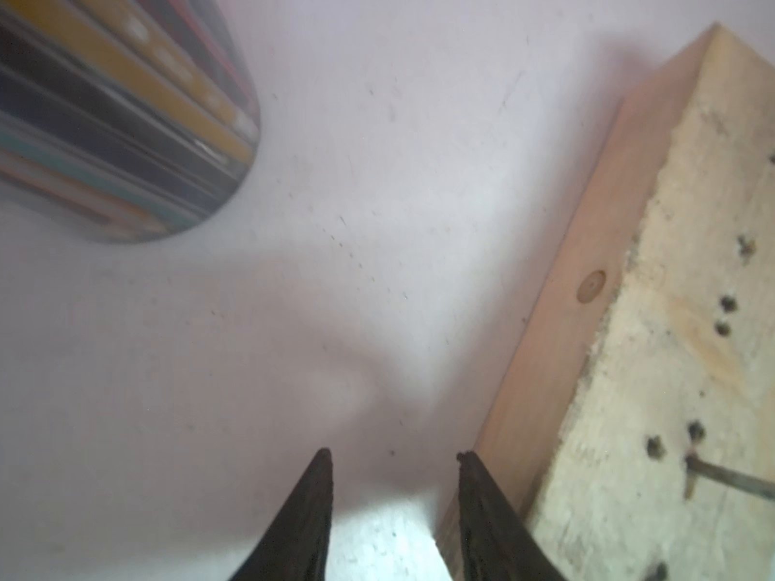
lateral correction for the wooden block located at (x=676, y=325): right
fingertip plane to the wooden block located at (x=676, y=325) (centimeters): 2.5
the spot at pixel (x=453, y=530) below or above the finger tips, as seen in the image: below
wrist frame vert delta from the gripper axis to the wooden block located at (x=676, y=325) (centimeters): 3.0 up
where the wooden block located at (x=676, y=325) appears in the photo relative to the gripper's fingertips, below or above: above
